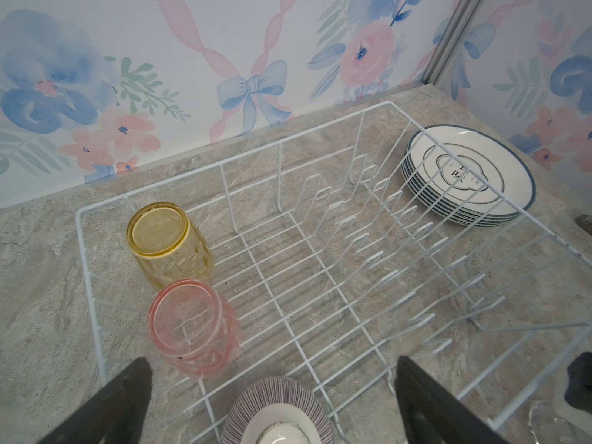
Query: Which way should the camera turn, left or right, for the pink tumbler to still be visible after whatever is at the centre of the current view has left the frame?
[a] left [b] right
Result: a
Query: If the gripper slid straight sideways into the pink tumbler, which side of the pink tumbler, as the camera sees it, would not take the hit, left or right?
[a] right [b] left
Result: b
